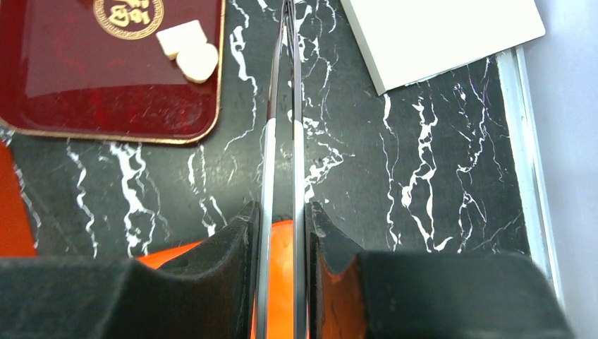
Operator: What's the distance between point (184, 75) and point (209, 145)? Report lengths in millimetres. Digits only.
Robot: 66
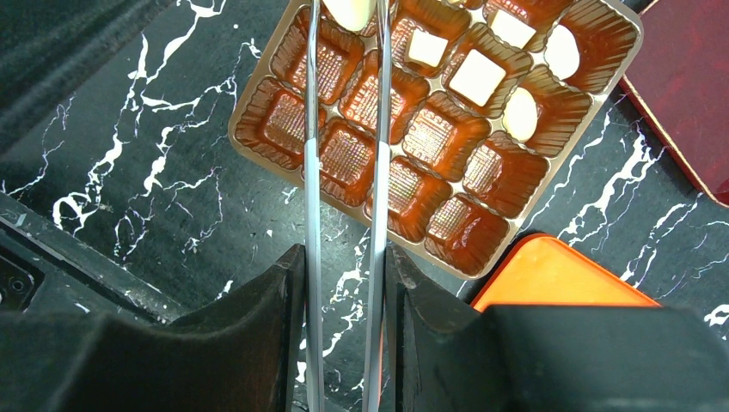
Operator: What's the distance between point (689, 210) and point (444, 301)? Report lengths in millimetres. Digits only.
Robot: 316
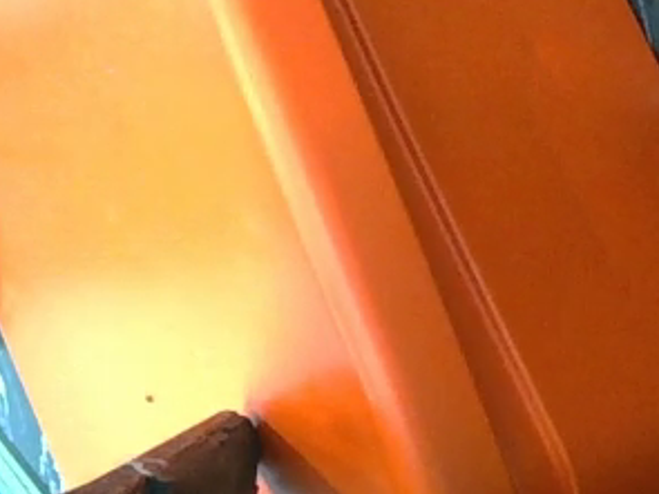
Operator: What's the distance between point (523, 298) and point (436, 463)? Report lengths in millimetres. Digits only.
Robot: 24
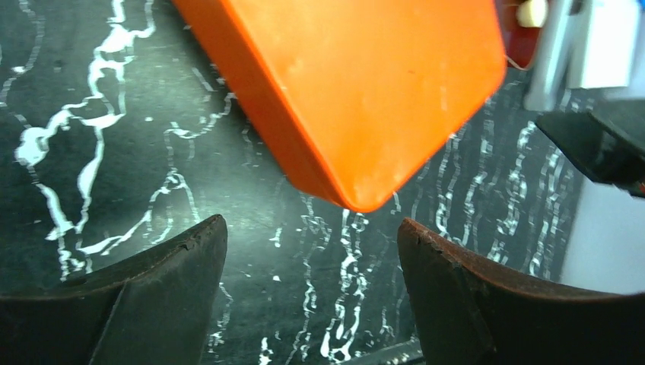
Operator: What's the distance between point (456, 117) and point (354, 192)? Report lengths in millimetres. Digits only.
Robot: 104
